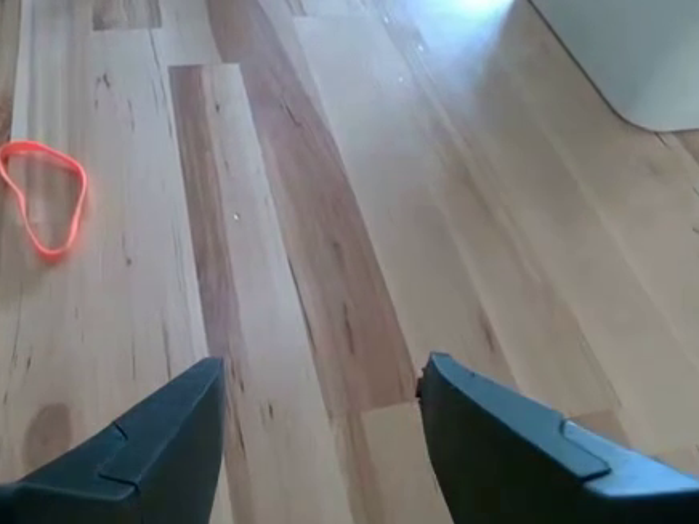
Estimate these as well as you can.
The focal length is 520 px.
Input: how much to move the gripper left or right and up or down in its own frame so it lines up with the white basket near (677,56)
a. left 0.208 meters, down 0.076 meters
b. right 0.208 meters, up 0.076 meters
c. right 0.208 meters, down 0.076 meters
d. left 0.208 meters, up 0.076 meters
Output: b. right 0.208 meters, up 0.076 meters
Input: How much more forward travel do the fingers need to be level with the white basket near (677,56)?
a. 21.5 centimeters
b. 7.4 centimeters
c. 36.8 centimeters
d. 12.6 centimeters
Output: a. 21.5 centimeters
